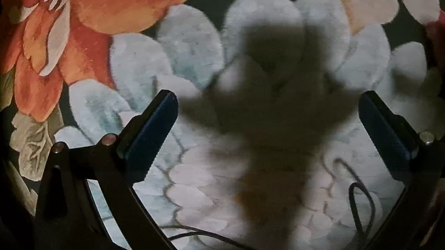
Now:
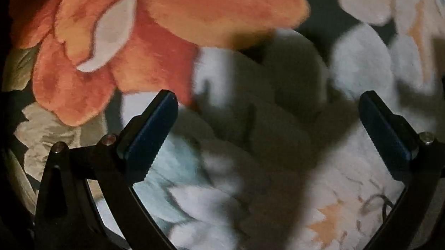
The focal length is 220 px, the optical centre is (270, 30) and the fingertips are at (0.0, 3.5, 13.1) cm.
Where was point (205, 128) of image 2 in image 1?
[122, 102]
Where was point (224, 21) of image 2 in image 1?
[129, 10]
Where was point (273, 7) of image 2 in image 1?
out of view
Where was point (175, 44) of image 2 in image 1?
[96, 38]
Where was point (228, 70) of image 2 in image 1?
[133, 49]
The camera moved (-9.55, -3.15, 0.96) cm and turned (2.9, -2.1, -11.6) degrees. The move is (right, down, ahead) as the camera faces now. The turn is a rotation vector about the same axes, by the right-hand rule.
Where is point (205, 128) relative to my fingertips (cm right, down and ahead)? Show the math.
Match in image 1: (122, 102)
Lens distortion: too large to triangulate
Depth by eye ≈ 16.1 cm
Right of the camera ≈ -5.3 cm
Down from the camera ≈ 8.0 cm
Offset = (right, down, depth) - fingertips = (-5.3, 8.0, 16.1) - (0.0, 3.5, 13.1) = (-5.3, 4.5, 3.0) cm
Would the fingertips close on that exact spot? no
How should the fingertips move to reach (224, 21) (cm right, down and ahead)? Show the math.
Match in image 1: (129, 10)
Lens distortion: too large to triangulate
Depth by eye ≈ 19.2 cm
Right of the camera = (x - centre x) × depth / focal length = (224 - 270) × 19.2 / 220 = -4.0 cm
Down from the camera = (y - centre y) × depth / focal length = (21 - 30) × 19.2 / 220 = -0.8 cm
Offset = (right, down, depth) - fingertips = (-4.0, -0.8, 19.2) - (0.0, 3.5, 13.1) = (-4.0, -4.3, 6.1) cm
Would the fingertips close on that exact spot? no
